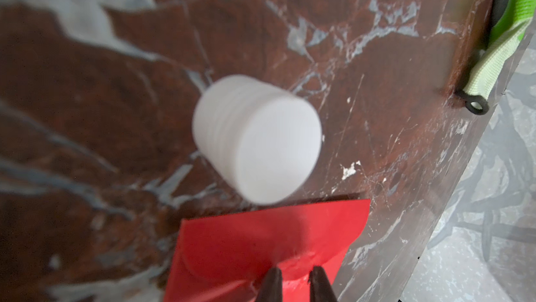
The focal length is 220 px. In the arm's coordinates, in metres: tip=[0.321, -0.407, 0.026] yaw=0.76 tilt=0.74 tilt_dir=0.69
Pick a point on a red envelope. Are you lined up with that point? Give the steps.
Red envelope: pixel (229, 248)
Spot straight below the gripper: (285, 265)
Offset right in the image ≈ -0.022 m
Offset up in the image ≈ 0.028 m
Image right, in the arm's axes = (cos(yaw), sin(yaw)) = (cos(0.76), sin(0.76)) = (0.725, 0.689)
Image up, in the arm's axes = (-sin(yaw), cos(yaw)) = (-0.689, 0.725)
Move = offset right · image right + offset up · image up = -0.022 · (0.725, 0.689) + 0.028 · (-0.689, 0.725) = (-0.035, 0.005) m
Goal = tip + move = (0.321, -0.407) + (-0.035, 0.005) = (0.286, -0.402) m
Distance to move = √((-0.035)² + 0.005²) = 0.035 m
Lined up (within 0.02 m)? 0.035 ≥ 0.02, so no
